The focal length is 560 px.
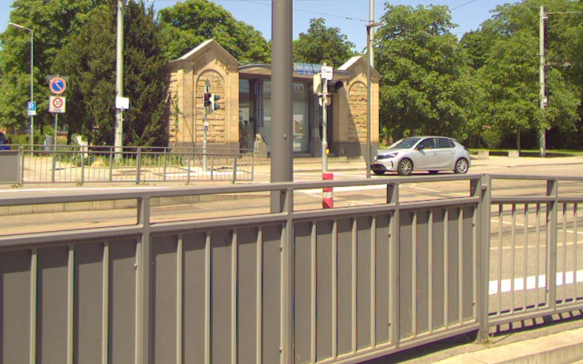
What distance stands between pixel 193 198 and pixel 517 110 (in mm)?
34065

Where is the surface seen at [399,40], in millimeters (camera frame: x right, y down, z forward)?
(6380, -8125, 33560)

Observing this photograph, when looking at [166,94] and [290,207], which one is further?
[166,94]

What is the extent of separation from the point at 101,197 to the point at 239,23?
37.5 m

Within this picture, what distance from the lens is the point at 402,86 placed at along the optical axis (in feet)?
107

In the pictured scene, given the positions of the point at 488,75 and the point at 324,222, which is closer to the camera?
the point at 324,222

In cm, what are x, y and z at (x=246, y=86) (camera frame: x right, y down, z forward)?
(-255, -520, 3103)

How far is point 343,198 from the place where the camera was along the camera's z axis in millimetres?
12684

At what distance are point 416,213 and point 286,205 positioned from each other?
244 centimetres

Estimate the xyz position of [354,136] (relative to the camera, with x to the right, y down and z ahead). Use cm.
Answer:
(323, -238, 2997)

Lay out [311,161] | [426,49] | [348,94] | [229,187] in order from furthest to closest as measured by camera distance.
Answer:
[426,49] > [348,94] > [311,161] > [229,187]

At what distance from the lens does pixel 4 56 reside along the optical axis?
113 ft

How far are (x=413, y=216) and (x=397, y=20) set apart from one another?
87.6ft

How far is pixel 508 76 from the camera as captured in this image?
42003 millimetres

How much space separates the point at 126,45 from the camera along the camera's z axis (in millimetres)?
22235

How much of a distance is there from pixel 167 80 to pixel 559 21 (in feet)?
127

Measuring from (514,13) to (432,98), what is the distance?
24646mm

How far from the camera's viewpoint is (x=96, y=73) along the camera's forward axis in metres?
23.6

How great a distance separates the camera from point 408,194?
1375 cm

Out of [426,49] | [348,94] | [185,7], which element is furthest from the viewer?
[185,7]

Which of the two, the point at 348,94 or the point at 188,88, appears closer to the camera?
the point at 188,88

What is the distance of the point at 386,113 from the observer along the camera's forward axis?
3307cm

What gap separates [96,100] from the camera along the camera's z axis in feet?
72.1
